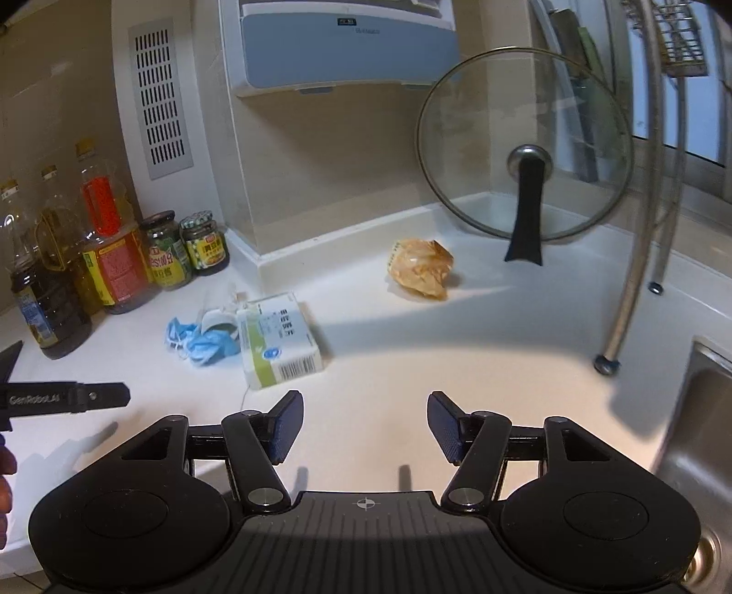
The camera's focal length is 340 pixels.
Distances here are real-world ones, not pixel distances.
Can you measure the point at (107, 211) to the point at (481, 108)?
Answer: 66.2 cm.
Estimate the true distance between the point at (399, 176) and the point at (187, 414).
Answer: 43.2 cm.
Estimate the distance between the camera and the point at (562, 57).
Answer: 27.8 cm.
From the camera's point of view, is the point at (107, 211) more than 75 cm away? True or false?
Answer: False.
